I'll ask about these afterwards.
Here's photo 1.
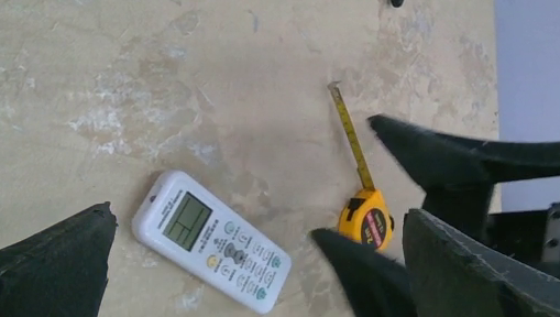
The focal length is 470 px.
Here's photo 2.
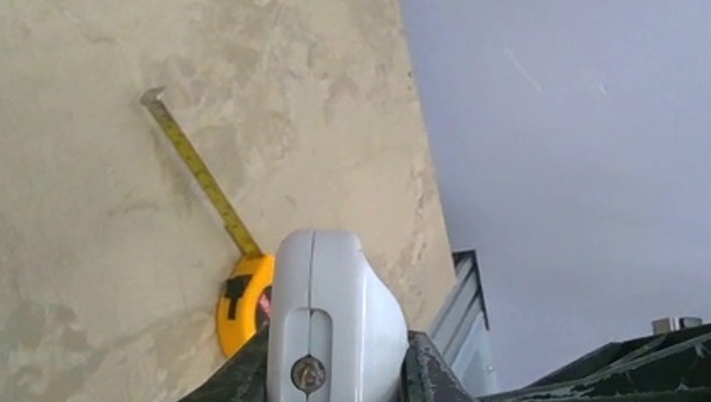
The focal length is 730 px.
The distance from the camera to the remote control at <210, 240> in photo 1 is 12.3 inches.
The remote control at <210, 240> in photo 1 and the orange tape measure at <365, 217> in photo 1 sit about 6.9 inches from each other.
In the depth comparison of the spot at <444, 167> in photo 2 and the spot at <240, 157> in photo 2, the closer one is the spot at <240, 157> in photo 2.
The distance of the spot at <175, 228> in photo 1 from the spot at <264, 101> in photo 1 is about 5.0 inches.
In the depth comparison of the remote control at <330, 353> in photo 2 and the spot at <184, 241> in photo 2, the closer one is the remote control at <330, 353> in photo 2.
